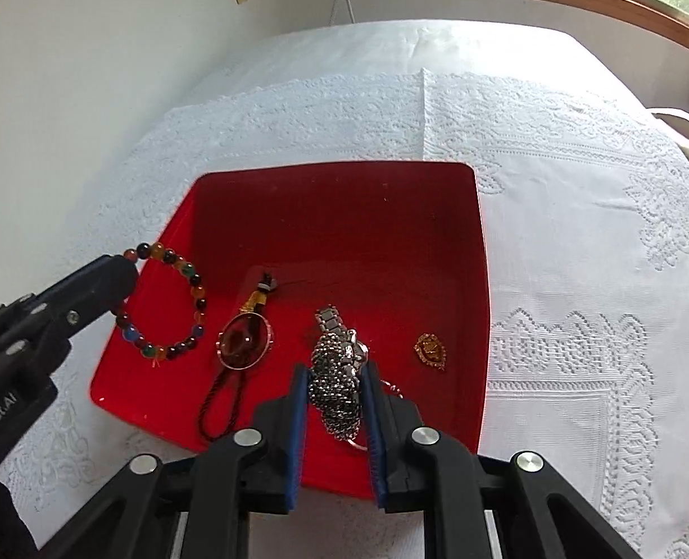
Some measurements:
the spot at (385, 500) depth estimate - 0.065 metres.
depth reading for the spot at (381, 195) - 0.276 metres.
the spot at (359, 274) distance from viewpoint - 0.282 metres.
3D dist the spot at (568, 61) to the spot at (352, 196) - 0.632 metres.
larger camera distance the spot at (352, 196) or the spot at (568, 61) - The spot at (568, 61).
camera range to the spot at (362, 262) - 0.288 metres.
